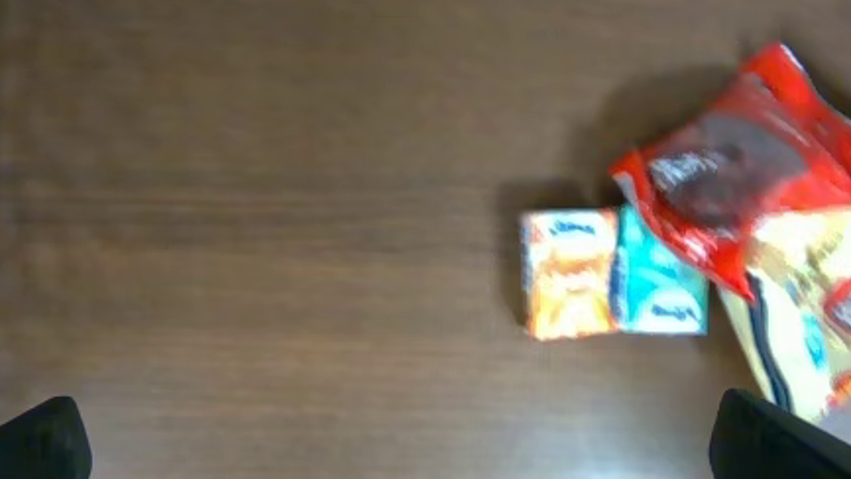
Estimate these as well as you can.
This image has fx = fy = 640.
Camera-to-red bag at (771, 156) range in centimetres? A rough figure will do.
36 cm

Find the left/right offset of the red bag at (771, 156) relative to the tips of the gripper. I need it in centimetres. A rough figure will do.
21 cm to the right

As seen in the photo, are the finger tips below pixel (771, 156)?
yes

